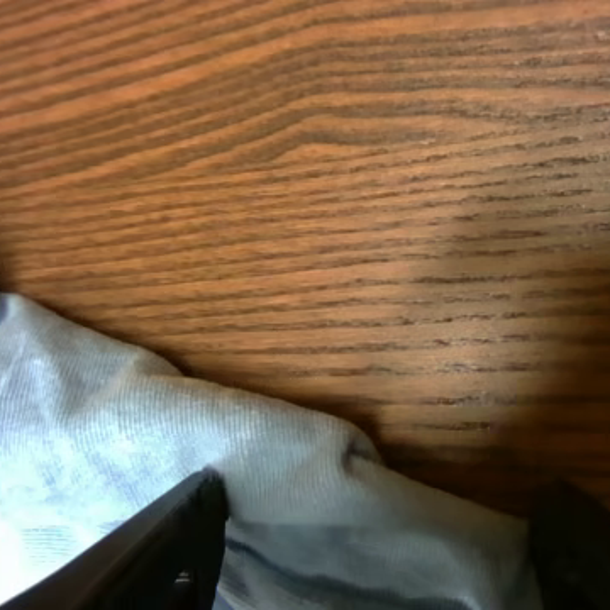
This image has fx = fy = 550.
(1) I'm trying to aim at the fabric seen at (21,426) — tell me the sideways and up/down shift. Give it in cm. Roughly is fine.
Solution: 7 centimetres to the left / 0 centimetres up.
